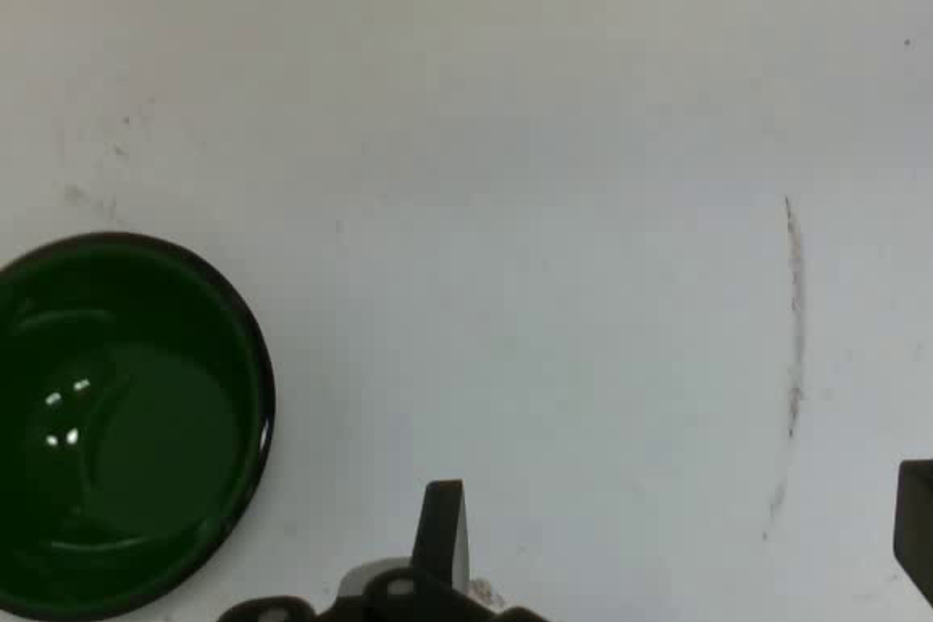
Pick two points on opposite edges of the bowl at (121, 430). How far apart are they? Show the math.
Actual span ~ 14.3 cm
Opposite edges: (138, 236), (138, 608)
Span in the image = 608 - 236 = 372 px
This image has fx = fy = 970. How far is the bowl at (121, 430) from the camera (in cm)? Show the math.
Depth = focal length * actual span / span in the image = 970 * 14.3 / 372 = 37.3 cm
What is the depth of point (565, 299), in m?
0.390
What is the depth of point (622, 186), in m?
0.400
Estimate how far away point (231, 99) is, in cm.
43.0
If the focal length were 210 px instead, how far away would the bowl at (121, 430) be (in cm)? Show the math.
Depth = focal length * actual span / span in the image = 210 * 14.3 / 372 = 8.1 cm
